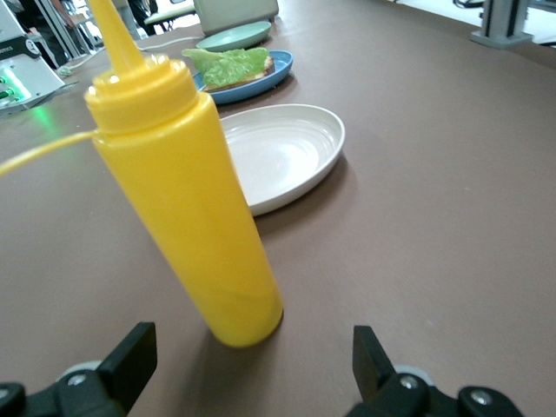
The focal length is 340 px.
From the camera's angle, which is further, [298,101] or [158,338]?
[298,101]

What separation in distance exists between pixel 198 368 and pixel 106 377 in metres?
0.086

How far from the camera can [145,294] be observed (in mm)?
247

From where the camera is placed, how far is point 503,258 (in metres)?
0.201

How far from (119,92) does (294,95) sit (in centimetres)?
41.6

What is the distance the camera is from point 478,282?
0.633 feet

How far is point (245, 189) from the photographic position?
0.313 metres

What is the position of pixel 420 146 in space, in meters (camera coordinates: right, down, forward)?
(0.132, -0.060, 0.316)

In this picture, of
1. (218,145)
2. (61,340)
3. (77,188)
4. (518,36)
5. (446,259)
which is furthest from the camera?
(518,36)

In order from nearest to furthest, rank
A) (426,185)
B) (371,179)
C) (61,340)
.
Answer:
(61,340), (426,185), (371,179)

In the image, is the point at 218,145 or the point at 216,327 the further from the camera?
the point at 216,327

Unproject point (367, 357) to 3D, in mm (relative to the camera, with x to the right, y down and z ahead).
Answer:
(32, 54, 122)

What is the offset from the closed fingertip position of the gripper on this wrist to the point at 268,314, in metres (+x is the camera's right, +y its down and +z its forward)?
(0.005, -0.002, 0.023)

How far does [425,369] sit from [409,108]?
30.2 centimetres

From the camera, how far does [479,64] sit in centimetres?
43.2

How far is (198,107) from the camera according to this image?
4.79 inches

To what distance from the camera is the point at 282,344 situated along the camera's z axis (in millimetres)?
191

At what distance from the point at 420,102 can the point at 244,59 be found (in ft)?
0.992

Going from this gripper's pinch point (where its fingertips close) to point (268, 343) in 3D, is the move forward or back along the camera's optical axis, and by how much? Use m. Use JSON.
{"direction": "forward", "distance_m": 0.030}

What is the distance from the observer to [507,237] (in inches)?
8.36

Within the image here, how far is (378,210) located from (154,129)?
19.1 cm

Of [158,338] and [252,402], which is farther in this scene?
[158,338]

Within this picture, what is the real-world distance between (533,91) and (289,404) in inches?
15.21

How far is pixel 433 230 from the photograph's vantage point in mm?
231

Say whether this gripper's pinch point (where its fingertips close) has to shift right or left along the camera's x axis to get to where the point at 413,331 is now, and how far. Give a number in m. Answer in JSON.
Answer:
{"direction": "right", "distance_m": 0.083}

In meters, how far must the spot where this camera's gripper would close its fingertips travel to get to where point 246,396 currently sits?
0.038

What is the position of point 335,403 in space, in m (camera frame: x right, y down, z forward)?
(0.027, 0.093, 0.161)
